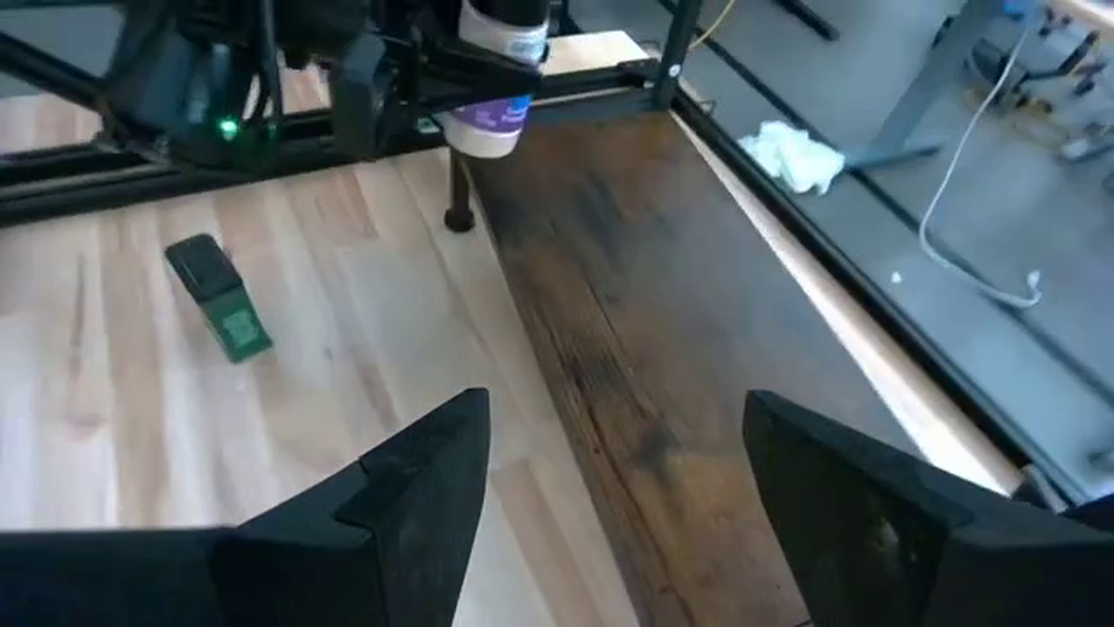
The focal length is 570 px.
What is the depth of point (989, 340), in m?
1.712
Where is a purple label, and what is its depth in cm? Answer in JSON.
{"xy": [496, 115], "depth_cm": 36.1}
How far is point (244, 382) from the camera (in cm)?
42.1
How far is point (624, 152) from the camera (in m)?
0.480
